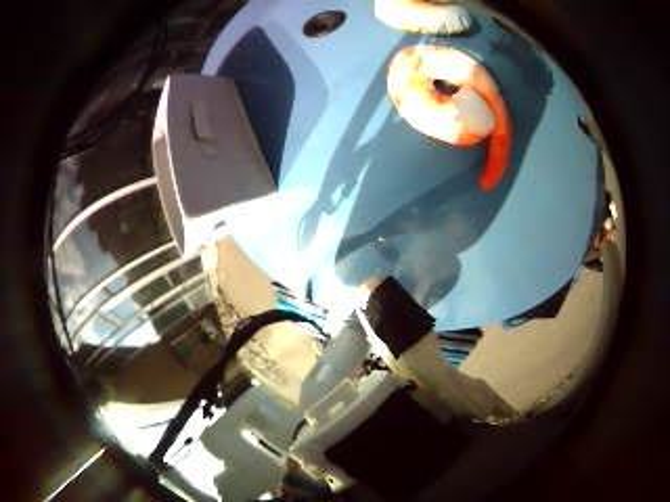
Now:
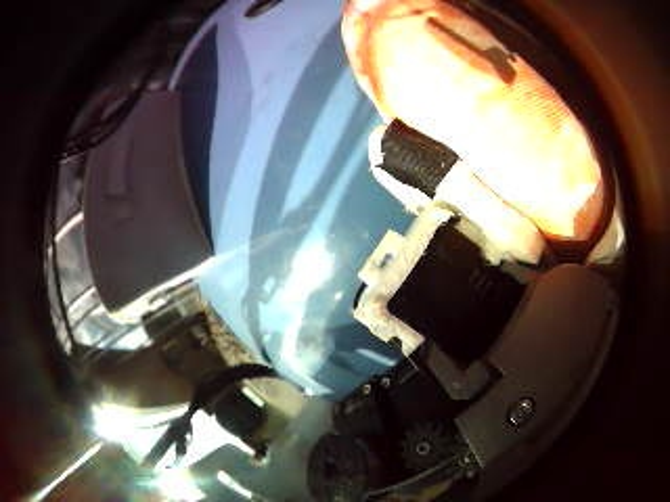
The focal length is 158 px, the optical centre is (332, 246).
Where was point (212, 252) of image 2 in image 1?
[276, 189]
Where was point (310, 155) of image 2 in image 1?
[372, 122]
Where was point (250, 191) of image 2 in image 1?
[333, 139]
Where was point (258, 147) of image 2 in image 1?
[342, 117]
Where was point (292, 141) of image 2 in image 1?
[362, 116]
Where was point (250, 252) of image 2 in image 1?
[325, 175]
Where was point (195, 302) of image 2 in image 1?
[206, 292]
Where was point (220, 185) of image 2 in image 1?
[305, 138]
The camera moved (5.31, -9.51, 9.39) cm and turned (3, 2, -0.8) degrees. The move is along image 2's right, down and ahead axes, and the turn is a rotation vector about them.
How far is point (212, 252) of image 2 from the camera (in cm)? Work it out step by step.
In image 1: (276, 189)
Lens distortion: too large to triangulate
Depth ≈ 16.9 cm
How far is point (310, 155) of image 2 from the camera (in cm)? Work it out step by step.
In image 1: (372, 122)
Lens distortion: too large to triangulate
Depth ≈ 6.8 cm
